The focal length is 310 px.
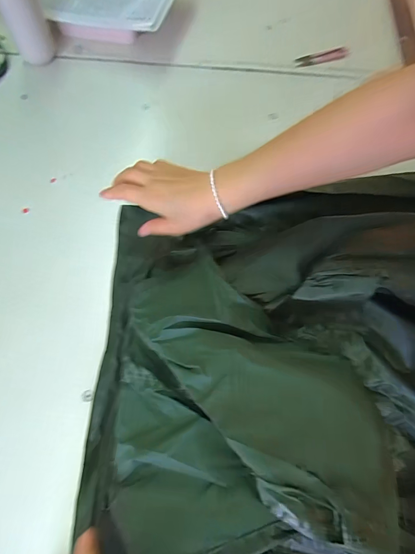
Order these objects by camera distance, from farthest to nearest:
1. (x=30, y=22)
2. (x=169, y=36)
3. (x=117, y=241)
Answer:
(x=169, y=36), (x=30, y=22), (x=117, y=241)

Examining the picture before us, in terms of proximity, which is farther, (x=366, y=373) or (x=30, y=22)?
(x=30, y=22)

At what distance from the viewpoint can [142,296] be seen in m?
0.379

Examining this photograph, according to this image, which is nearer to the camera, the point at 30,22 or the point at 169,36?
the point at 30,22

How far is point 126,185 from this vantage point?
1.146 feet

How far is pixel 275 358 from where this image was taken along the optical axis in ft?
1.104

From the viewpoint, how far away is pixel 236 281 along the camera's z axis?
1.274ft

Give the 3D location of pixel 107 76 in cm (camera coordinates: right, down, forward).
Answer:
(-18.6, -36.5, 55.2)

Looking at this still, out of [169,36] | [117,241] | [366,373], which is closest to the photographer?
[366,373]

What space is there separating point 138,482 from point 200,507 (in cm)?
6.8

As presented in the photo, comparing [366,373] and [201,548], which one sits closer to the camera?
[201,548]

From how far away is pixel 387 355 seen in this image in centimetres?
39.5

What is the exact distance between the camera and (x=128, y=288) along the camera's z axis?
0.404m

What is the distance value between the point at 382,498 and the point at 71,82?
0.731 m

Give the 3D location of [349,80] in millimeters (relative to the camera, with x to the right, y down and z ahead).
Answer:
(256, -360, 605)

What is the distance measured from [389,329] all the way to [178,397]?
26.0 cm

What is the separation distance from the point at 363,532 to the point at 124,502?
21.8 cm

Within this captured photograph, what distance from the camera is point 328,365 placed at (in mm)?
350

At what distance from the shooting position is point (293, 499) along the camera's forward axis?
0.244 meters

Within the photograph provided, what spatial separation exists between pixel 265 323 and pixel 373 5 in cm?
85.5

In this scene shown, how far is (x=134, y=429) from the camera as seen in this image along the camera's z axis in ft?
1.042

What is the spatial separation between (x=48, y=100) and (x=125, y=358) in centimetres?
49.0

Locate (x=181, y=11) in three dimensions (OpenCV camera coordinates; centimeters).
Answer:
(-5.6, -54.0, 63.6)
